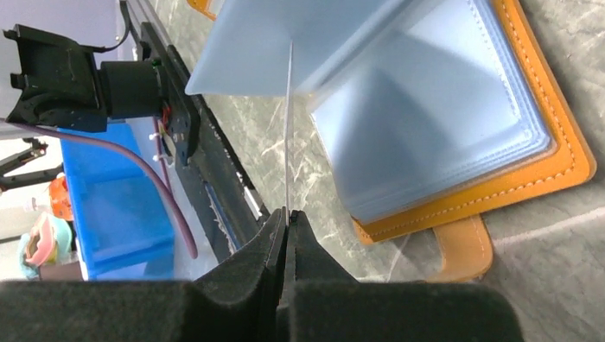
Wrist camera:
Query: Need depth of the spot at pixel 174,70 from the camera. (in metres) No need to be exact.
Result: 0.40 m
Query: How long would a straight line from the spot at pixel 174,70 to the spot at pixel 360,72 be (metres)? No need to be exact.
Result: 0.31 m
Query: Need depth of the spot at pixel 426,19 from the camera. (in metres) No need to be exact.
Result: 0.12 m
